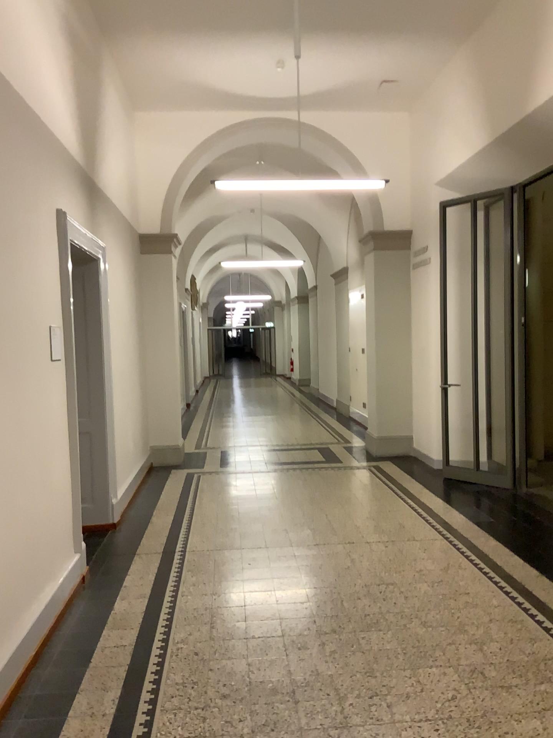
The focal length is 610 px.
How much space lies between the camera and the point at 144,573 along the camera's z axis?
418 centimetres

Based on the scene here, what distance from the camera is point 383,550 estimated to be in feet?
14.7

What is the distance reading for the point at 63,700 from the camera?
275 centimetres

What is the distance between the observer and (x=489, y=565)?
13.7ft

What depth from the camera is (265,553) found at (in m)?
4.50

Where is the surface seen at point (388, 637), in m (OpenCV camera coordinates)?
(0.61, 1.47, 3.25)

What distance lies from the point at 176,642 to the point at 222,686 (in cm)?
49

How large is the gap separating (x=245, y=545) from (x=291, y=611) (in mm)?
1165

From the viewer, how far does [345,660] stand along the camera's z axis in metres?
3.04

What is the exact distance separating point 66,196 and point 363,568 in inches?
128

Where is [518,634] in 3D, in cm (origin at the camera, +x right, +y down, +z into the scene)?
(130, 146, 325)

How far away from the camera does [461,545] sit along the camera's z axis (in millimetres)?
4555

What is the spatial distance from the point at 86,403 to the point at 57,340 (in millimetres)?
1136

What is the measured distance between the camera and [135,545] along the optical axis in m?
4.77

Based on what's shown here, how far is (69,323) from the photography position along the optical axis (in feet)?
12.8

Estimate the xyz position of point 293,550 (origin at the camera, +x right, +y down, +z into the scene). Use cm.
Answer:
(14, 141, 455)
